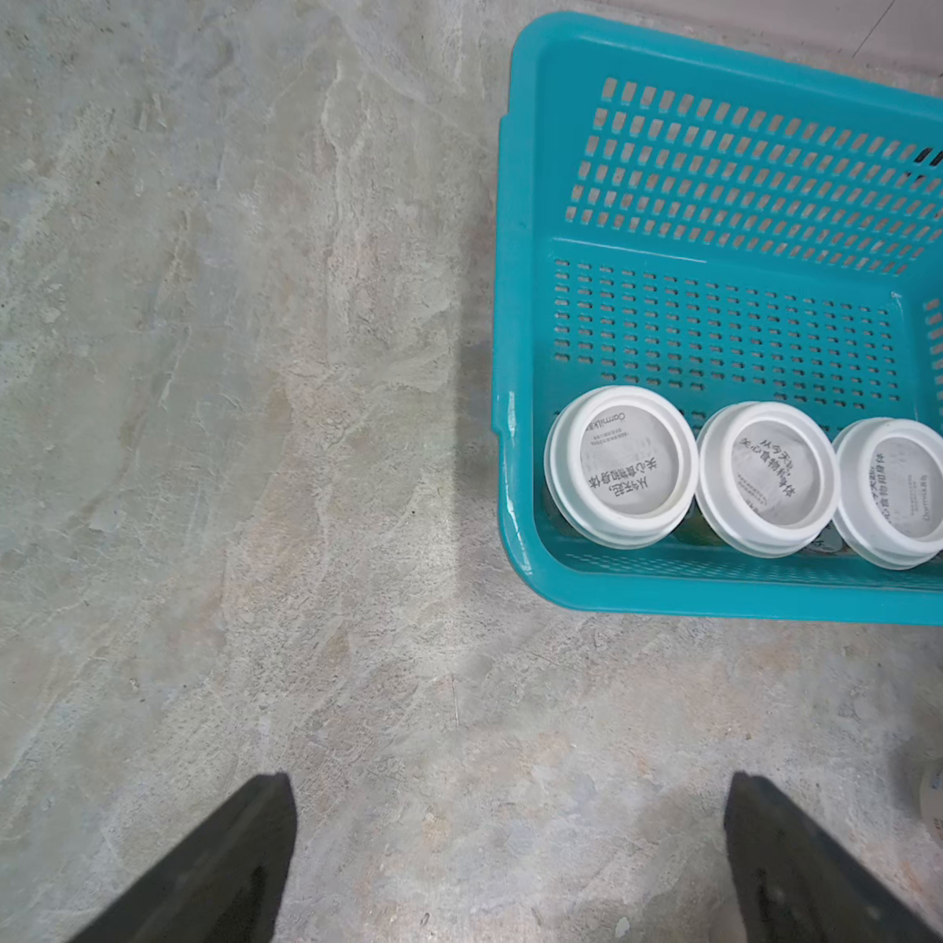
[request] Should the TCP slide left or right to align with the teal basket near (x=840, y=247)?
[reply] right
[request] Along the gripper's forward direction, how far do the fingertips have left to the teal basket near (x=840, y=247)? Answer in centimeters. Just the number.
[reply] 31.8
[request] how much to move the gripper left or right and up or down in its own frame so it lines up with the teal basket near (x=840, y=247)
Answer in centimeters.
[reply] 21.6 to the right; 6.6 up
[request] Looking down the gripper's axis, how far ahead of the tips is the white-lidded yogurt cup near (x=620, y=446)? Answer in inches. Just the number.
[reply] 6.5
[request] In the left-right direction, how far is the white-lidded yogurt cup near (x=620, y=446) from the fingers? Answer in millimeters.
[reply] 49 to the right
